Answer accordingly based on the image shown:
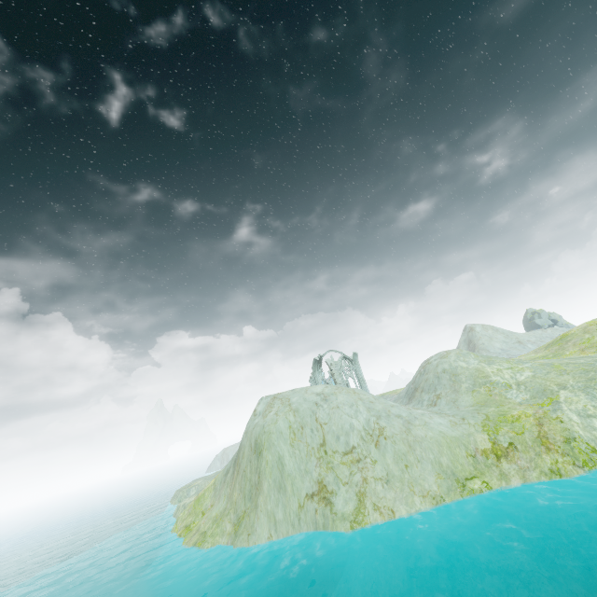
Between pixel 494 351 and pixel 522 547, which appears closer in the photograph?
pixel 522 547

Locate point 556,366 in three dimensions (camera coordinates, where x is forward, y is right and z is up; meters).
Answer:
(22.30, 19.27, -5.05)

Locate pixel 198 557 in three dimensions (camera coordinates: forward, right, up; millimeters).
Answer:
(20000, -6719, -17344)

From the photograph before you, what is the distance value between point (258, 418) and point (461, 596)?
16.2 meters

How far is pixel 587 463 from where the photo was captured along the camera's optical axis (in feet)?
49.3

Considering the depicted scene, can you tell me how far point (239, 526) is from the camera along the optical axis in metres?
20.3

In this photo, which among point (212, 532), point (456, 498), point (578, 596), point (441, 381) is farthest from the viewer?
point (441, 381)

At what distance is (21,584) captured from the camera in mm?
35125

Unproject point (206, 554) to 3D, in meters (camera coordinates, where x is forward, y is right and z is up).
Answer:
(20.06, -6.18, -17.21)

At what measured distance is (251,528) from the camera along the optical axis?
19.4 metres

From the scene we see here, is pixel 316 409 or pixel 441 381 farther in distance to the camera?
pixel 441 381

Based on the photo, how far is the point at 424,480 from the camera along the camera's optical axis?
56.9ft

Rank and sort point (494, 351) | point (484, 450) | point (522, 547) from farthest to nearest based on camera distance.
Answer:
1. point (494, 351)
2. point (484, 450)
3. point (522, 547)

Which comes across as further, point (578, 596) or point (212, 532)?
point (212, 532)

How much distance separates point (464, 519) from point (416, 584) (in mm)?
3954

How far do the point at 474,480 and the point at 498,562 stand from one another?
4261mm

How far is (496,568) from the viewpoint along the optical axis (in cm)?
1266

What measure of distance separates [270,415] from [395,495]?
1053 centimetres

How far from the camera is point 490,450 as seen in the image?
698 inches

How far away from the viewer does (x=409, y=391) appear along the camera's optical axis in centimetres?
2952

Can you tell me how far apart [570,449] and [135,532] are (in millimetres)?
54989

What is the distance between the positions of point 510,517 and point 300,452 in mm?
12062

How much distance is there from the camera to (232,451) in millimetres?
77750
